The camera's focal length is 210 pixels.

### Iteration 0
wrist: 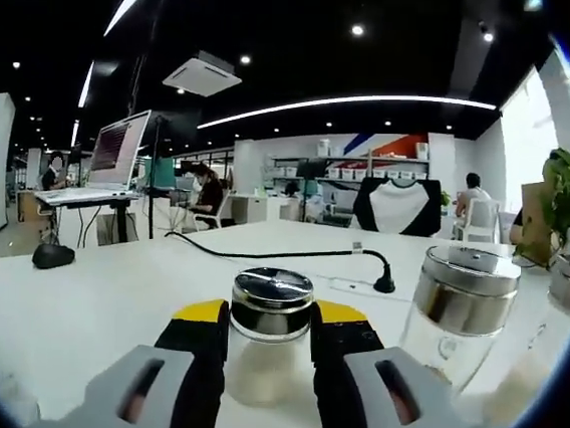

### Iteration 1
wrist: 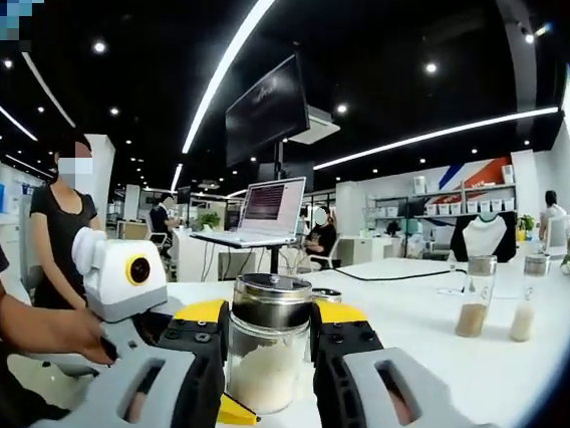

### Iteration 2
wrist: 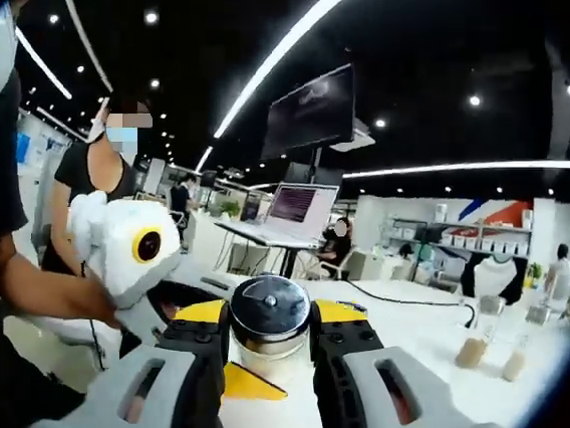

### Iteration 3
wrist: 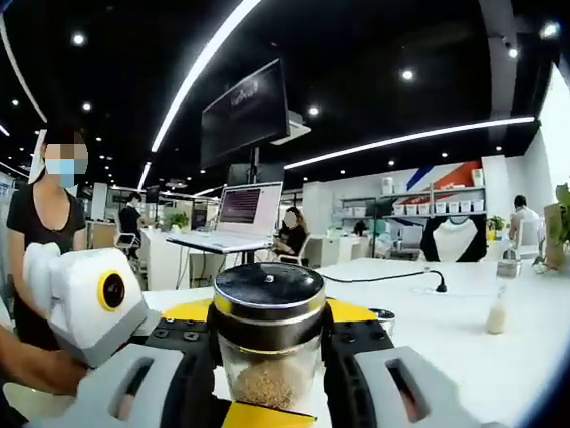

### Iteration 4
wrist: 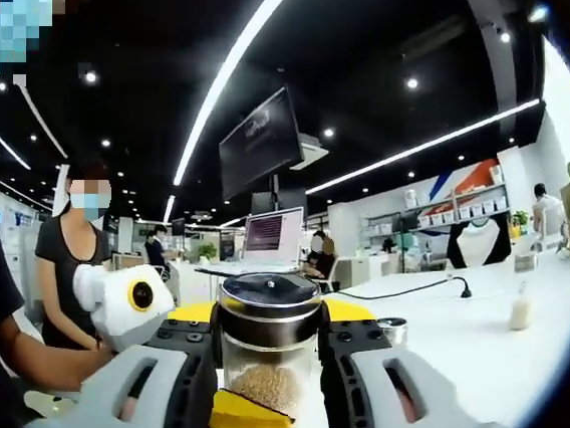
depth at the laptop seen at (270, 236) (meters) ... 0.92
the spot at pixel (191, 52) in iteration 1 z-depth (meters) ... 1.90
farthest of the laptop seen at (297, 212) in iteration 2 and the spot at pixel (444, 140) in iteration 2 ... spot at pixel (444, 140) in iteration 2
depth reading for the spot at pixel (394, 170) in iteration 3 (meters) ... 5.06
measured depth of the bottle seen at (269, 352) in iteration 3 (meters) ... 0.08
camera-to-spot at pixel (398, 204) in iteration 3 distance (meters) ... 4.77
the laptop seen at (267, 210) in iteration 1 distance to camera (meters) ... 0.90
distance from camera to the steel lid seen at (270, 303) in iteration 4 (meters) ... 0.08
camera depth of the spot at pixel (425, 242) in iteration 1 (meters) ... 3.61
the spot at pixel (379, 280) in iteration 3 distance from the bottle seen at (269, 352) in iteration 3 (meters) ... 0.68
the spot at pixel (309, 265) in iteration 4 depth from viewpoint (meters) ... 2.75
